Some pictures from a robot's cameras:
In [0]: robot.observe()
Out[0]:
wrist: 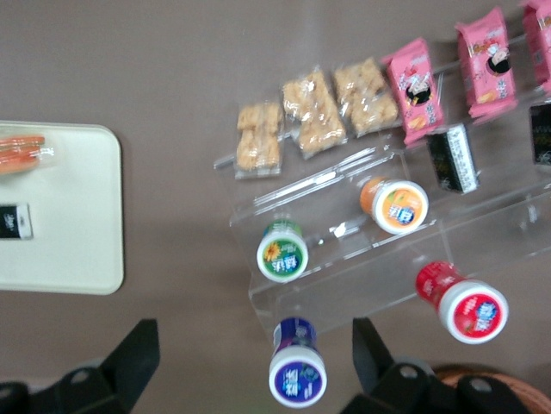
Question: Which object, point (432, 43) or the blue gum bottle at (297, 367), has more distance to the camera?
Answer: Point (432, 43), I'd say.

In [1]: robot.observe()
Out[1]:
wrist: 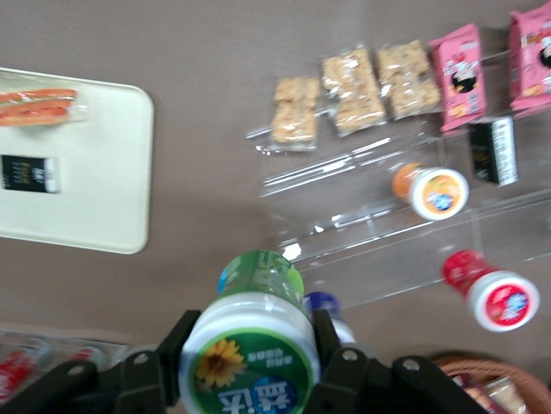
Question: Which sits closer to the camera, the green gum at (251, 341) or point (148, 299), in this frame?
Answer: The green gum at (251, 341) is closer.

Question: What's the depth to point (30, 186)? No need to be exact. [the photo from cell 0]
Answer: That's 52 centimetres.

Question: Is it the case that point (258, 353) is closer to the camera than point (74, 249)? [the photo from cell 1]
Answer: Yes.

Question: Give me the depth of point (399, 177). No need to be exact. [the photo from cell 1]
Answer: The depth is 42 centimetres.

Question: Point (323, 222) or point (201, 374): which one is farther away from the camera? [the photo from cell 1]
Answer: Point (323, 222), by depth.

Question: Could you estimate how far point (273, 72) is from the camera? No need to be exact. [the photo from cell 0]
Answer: The depth is 49 centimetres.

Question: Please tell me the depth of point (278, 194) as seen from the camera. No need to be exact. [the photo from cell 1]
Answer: The camera is 53 centimetres from point (278, 194).

